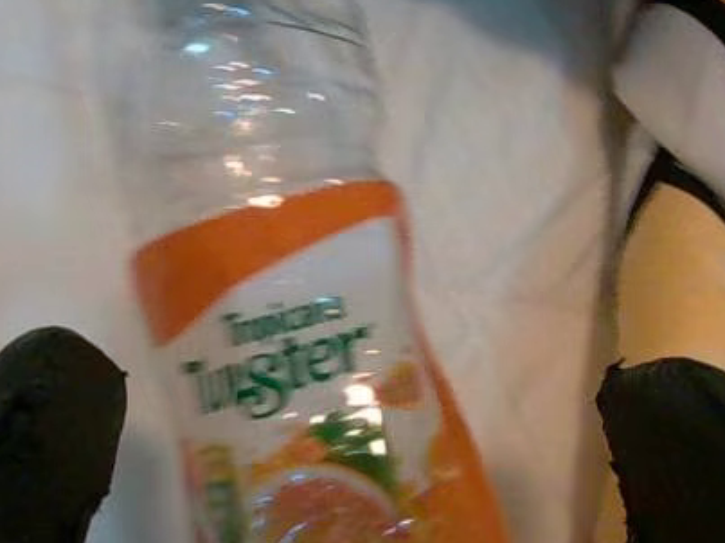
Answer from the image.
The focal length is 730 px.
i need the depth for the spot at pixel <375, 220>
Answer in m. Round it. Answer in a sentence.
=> I'd estimate 0.13 m.
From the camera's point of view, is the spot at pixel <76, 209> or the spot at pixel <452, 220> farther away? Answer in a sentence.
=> The spot at pixel <452, 220> sits farther back.
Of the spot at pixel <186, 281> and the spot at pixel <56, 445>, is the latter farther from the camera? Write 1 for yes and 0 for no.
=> 0
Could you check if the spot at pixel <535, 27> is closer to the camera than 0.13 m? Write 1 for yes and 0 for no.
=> 0
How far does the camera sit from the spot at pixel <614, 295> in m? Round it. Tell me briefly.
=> 0.19 m or so.
